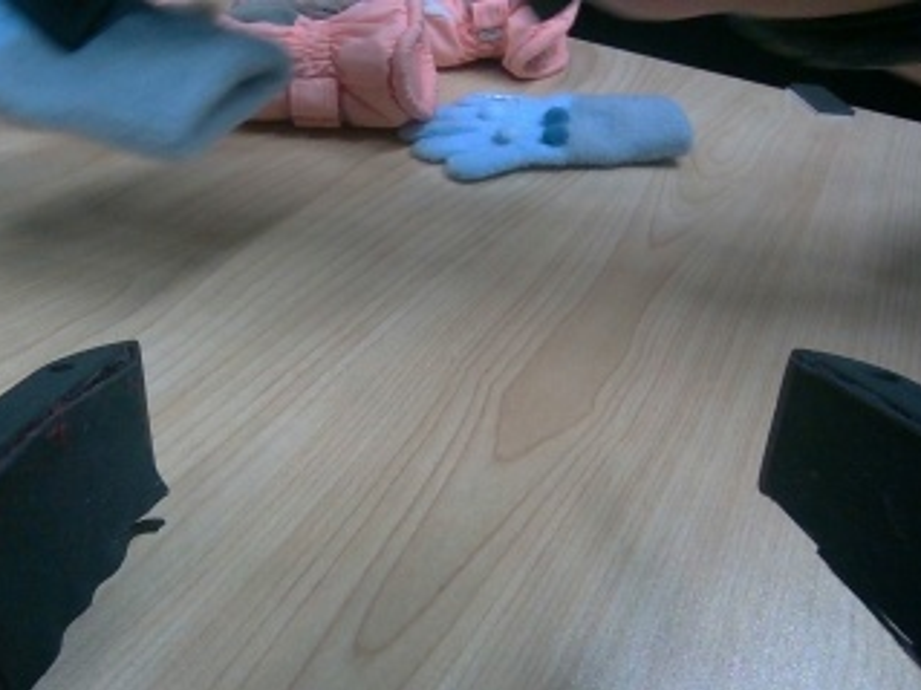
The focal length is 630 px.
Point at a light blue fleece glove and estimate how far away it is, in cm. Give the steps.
Location: (498, 134)
Opposite edges: (415, 144), (685, 116)
Apparent size = √((685 - 415)² + (144 - 116)²) = 271 px
Real size ≈ 12.9 cm
Distance from the camera = focal length × real size / apparent size = 630 × 12.9 / 271 = 30.0 cm
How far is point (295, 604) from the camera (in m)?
0.128
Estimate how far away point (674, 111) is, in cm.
29.7
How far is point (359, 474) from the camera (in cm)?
15.3
